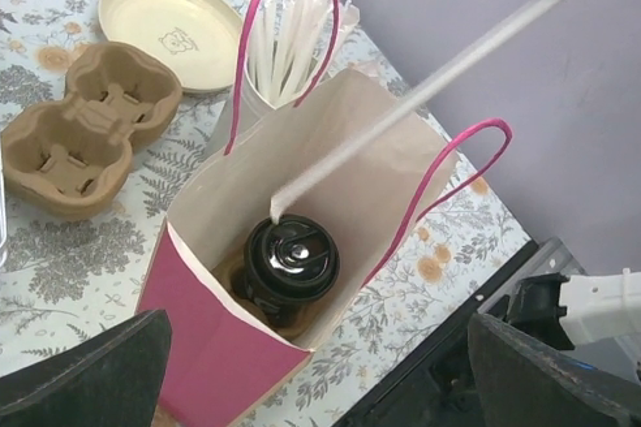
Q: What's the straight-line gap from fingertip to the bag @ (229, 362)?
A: 0.180 m from the fingertips.
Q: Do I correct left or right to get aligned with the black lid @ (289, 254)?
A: The answer is left.
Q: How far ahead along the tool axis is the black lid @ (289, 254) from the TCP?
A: 0.218 m.
